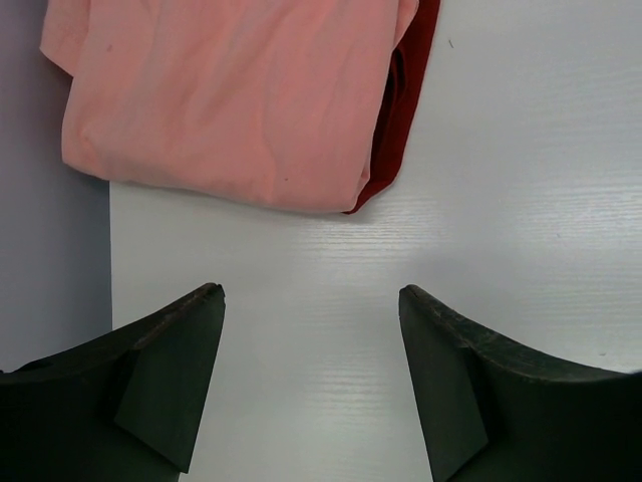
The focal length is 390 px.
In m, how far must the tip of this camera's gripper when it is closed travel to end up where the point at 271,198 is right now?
0.106

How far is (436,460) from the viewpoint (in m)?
0.100

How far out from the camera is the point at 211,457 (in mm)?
304

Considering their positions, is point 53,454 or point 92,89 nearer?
point 53,454

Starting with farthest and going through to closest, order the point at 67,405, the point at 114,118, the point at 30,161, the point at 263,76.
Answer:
the point at 30,161 → the point at 114,118 → the point at 263,76 → the point at 67,405

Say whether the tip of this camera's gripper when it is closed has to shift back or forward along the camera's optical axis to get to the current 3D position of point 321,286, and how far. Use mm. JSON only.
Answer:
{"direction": "forward", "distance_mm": 138}

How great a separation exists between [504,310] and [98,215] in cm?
33.0

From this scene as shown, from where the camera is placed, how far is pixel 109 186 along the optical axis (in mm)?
328

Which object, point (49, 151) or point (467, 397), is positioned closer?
point (467, 397)

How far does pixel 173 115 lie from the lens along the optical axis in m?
0.255

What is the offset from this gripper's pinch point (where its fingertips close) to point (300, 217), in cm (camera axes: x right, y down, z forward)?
(-1.2, -3.8, 14.2)

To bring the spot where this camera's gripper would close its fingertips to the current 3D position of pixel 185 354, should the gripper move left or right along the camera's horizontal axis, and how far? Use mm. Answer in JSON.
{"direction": "left", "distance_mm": 33}

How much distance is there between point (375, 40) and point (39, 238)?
0.279 metres

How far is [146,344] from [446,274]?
218 millimetres

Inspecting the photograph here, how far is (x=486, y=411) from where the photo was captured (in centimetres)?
6.9

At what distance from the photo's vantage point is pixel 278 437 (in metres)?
0.292

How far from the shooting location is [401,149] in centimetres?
27.0

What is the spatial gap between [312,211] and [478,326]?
0.152 metres

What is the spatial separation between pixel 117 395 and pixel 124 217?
28.4cm

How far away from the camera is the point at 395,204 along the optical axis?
276 millimetres

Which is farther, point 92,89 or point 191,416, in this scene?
point 92,89

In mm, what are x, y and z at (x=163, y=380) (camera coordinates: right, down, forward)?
(-40, 33, 96)

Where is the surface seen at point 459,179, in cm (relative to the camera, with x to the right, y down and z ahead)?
(9.3, -4.6, 26.7)

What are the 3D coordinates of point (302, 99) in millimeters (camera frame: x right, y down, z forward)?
(-13, -87, 233)

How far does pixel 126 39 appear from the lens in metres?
0.272

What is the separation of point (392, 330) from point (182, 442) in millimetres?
188

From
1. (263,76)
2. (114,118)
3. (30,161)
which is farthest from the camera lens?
(30,161)
